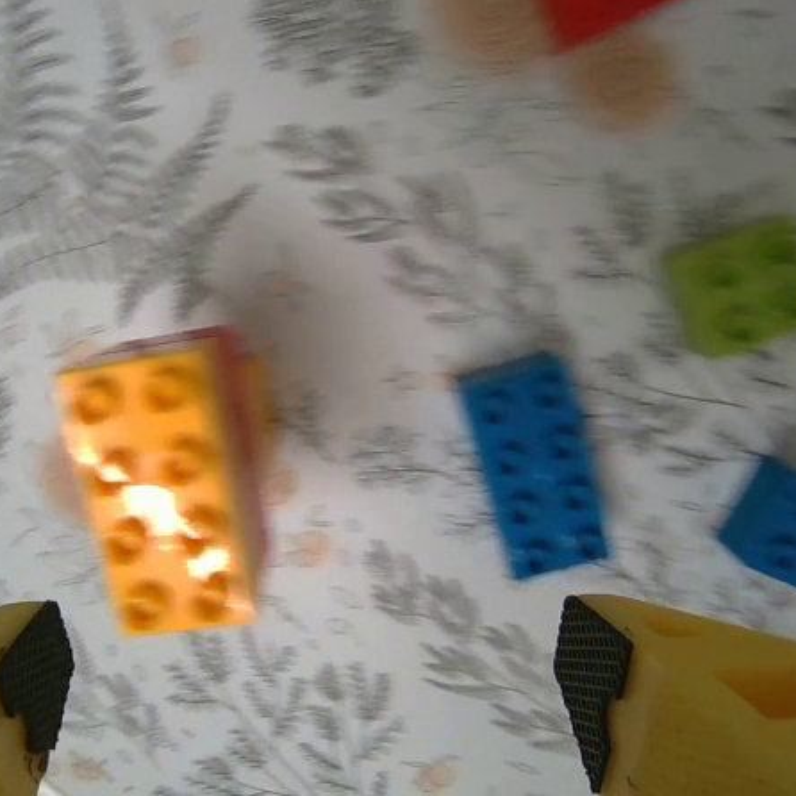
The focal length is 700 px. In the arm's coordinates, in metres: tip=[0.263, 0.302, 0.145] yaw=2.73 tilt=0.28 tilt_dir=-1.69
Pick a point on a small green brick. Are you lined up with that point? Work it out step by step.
Small green brick: at (743, 286)
Going straight down, the gripper lands at: (342, 405)
Gap right in the picture ≈ 0.110 m
Gap up in the picture ≈ 0.039 m
Picture right, in the arm's axes = (cos(yaw), sin(yaw)) = (cos(2.73), sin(2.73)) = (-0.916, 0.400)
Picture up, in the arm's axes = (-sin(yaw), cos(yaw)) = (-0.400, -0.916)
Move = gap right × picture right + gap up × picture up = 0.110 × (-0.916, 0.400) + 0.039 × (-0.400, -0.916) = (-0.116, 0.008) m
Target = tip + move = (0.263, 0.302) + (-0.116, 0.008) = (0.147, 0.310) m
Length of the move = √((-0.116)² + 0.008²) = 0.116 m
Lined up (within 0.02 m)? 0.116 ≥ 0.02, so no
